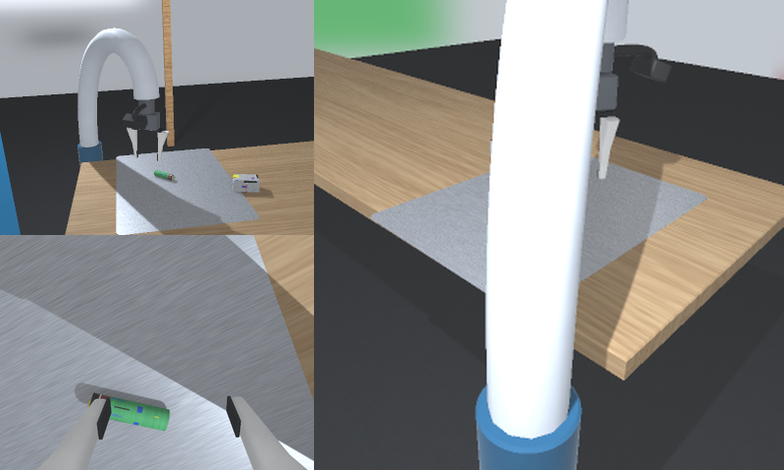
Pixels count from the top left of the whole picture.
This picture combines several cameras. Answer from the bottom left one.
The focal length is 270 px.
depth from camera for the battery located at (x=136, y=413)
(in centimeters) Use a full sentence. Along the camera's viewing axis, the battery located at (x=136, y=413) is 22.0 centimeters out.
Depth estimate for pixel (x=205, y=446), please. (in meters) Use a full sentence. Pixel (x=205, y=446) is at a depth of 0.253 meters.
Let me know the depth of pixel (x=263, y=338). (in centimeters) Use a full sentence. The camera is separated from pixel (x=263, y=338) by 21.5 centimeters.
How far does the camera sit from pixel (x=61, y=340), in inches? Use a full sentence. The camera sees pixel (x=61, y=340) at a depth of 8.5 inches.
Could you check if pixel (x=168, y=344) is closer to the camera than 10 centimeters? No
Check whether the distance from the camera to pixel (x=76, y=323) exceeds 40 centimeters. No
